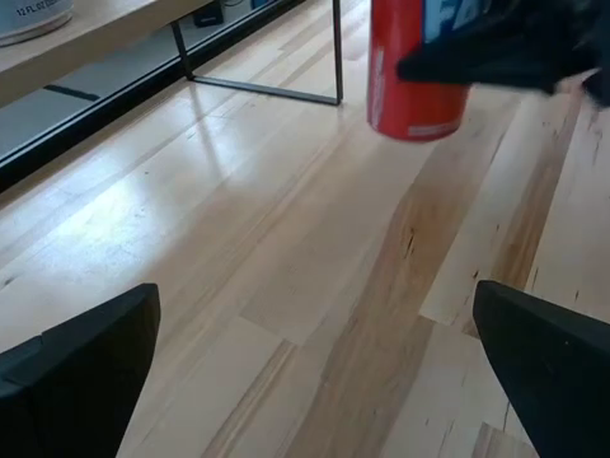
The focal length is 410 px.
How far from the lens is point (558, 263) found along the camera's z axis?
243 mm

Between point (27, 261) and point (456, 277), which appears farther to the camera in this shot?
point (27, 261)

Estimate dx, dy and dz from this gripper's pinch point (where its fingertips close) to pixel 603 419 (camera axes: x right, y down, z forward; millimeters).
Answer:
(47, 12, -38)

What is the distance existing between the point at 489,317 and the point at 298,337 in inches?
5.32

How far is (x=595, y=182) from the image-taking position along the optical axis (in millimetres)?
290

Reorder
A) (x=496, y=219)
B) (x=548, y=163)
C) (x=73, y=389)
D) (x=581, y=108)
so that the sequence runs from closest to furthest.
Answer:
1. (x=73, y=389)
2. (x=496, y=219)
3. (x=548, y=163)
4. (x=581, y=108)

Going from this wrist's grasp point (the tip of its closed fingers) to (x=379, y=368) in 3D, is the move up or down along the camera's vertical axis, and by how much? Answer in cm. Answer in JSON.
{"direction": "down", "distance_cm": 4.9}

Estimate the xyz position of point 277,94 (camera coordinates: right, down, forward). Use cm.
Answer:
(-3.0, -14.1, 43.4)

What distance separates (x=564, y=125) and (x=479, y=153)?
0.080 m

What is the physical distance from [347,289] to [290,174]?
0.123 meters

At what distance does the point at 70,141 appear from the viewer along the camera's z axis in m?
0.398

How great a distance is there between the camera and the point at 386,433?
18.3 centimetres

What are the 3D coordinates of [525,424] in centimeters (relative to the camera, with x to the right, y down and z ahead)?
(4.7, 4.2, 9.0)

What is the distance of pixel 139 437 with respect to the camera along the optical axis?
190 mm

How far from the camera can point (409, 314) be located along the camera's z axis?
22.7 centimetres

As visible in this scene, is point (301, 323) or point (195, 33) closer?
point (301, 323)

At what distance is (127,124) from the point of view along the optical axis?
16.67 inches

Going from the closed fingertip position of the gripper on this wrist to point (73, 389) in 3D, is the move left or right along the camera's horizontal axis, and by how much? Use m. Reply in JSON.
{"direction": "left", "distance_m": 0.043}

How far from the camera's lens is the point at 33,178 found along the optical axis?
14.31 inches

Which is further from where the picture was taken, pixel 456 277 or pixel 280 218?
pixel 280 218

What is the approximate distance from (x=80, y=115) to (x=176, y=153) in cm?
13.0

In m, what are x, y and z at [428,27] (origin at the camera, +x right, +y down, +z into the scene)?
(0.066, -0.108, 0.225)

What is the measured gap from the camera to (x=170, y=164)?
14.10 inches

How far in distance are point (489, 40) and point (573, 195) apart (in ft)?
0.426

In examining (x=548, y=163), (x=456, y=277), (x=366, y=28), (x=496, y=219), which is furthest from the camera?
(x=366, y=28)

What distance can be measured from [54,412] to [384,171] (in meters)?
0.288

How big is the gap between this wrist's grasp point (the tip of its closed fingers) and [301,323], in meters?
0.123
